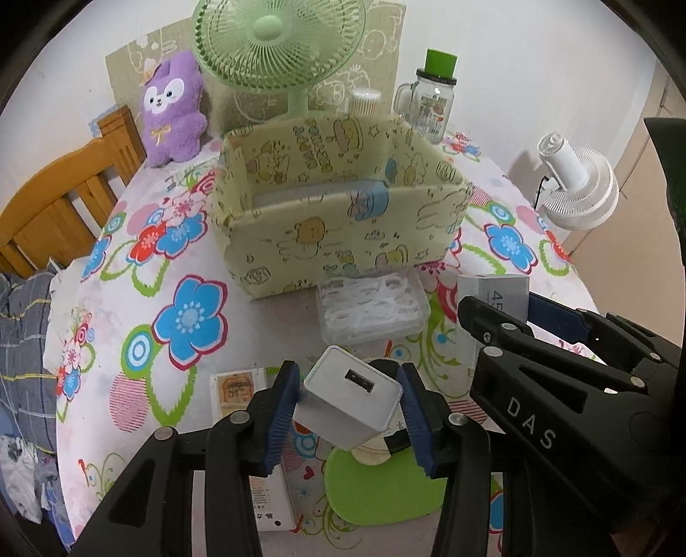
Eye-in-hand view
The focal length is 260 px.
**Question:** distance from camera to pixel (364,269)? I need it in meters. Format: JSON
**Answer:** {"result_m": 0.228}

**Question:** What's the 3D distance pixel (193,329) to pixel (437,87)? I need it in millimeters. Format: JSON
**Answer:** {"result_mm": 488}

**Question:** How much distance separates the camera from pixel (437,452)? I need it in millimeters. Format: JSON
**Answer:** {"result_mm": 65}

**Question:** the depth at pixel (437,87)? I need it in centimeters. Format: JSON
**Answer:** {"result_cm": 31.2}

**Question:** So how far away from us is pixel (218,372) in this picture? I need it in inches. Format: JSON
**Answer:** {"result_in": 7.6}

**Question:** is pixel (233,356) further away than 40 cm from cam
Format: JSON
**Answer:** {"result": false}

